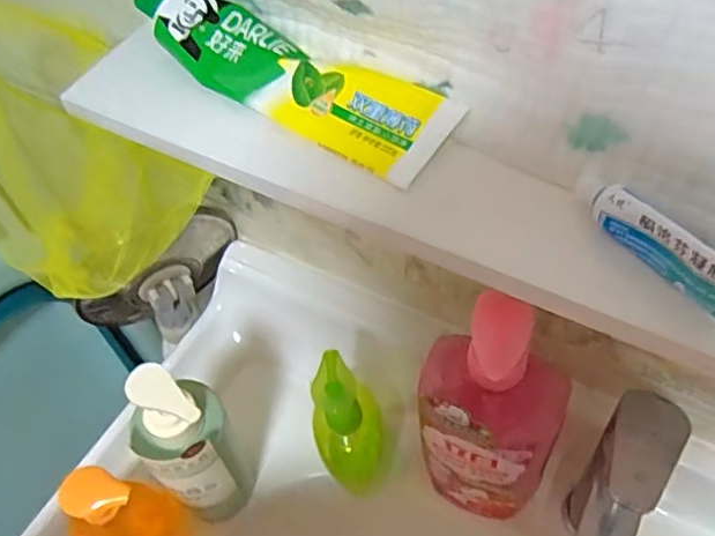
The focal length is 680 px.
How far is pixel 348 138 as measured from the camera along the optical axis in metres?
0.34

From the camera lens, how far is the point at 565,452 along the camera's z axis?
1.885ft

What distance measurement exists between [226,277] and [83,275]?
14.6 cm

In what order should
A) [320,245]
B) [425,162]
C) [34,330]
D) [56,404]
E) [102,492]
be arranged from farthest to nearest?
1. [56,404]
2. [34,330]
3. [320,245]
4. [102,492]
5. [425,162]

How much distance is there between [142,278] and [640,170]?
45.8 cm

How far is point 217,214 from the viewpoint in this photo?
26.17 inches

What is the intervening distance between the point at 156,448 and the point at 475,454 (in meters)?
0.22

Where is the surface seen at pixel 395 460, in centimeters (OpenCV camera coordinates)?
(3.4, 17.1, 61.3)

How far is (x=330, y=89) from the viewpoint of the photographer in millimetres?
352

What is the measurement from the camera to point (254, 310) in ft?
2.23

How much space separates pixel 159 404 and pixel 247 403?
23.6cm

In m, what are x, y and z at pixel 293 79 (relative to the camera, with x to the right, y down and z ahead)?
(-0.033, -0.099, 0.354)

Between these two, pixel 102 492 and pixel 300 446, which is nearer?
pixel 102 492

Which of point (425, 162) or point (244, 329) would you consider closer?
point (425, 162)

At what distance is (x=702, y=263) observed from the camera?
25.8 cm

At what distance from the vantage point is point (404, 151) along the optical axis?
33.2 centimetres

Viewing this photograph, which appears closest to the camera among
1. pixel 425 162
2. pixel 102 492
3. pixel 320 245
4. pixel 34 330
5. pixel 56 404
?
pixel 425 162

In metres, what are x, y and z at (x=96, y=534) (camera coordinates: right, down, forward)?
(-0.198, 0.202, 0.522)

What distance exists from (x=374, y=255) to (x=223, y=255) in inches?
6.84

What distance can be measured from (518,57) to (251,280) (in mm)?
428

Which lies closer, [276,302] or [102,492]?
[102,492]

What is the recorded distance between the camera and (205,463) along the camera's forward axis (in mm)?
479

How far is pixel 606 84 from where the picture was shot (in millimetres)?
289
